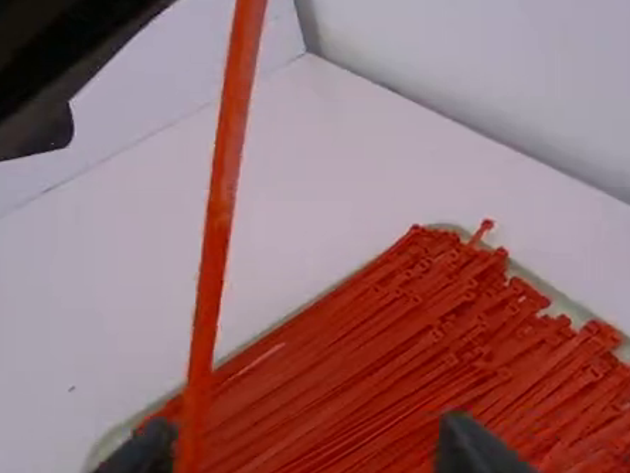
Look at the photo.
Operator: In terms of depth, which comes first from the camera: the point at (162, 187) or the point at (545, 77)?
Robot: The point at (545, 77).
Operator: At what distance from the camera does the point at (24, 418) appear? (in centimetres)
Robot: 46.5 centimetres.
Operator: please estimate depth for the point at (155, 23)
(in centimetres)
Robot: 70.4 centimetres.
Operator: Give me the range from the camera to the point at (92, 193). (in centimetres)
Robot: 69.8 centimetres.
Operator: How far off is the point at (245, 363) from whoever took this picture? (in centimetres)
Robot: 45.2 centimetres.
